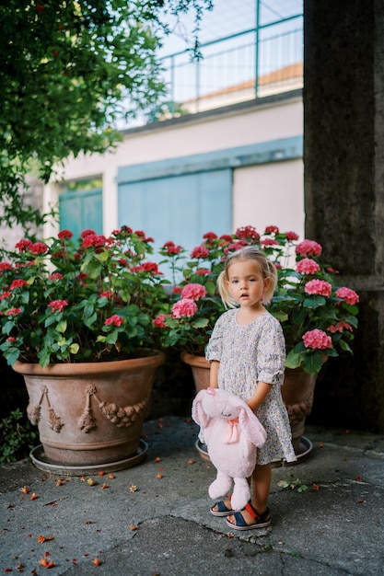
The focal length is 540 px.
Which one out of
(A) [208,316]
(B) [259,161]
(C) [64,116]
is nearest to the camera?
(A) [208,316]

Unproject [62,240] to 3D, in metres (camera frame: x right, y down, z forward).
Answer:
(-0.76, -0.28, 3.18)

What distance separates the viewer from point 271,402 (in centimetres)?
229

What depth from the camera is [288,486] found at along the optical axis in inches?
105

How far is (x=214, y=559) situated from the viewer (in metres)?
1.98

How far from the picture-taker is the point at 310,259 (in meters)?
3.01

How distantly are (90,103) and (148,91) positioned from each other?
102cm

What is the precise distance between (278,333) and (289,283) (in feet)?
3.05

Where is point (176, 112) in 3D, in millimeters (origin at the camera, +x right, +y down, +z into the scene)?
(-275, -3081, 9523)

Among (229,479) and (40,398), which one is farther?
(40,398)

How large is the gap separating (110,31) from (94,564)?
3411 mm

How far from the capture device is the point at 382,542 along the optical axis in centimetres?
209

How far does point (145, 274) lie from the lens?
323 centimetres

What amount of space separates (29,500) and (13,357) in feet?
2.38

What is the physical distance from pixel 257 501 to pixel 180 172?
24.6 ft

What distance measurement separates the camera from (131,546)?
210 cm

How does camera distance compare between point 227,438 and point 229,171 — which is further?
point 229,171

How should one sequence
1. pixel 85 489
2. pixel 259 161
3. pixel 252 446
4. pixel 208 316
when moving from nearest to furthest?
pixel 252 446
pixel 85 489
pixel 208 316
pixel 259 161

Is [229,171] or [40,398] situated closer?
[40,398]

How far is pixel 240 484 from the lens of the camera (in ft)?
7.24

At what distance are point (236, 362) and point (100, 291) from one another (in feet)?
4.05

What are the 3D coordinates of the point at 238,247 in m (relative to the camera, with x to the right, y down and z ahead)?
(0.27, -0.23, 3.16)

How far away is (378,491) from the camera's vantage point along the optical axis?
258 cm
